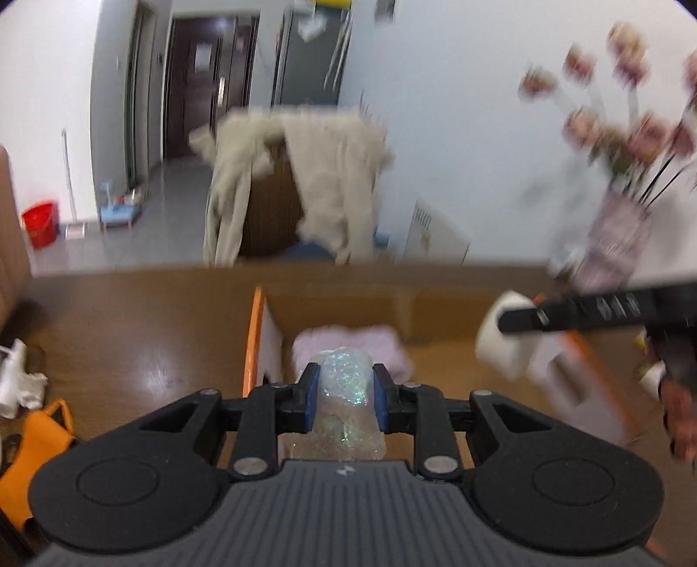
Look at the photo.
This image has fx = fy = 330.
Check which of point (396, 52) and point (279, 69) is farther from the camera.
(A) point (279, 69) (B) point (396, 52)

(A)

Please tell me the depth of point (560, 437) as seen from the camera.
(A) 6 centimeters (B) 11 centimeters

(A)

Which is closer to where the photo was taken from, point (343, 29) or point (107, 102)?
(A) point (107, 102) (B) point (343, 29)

(A)

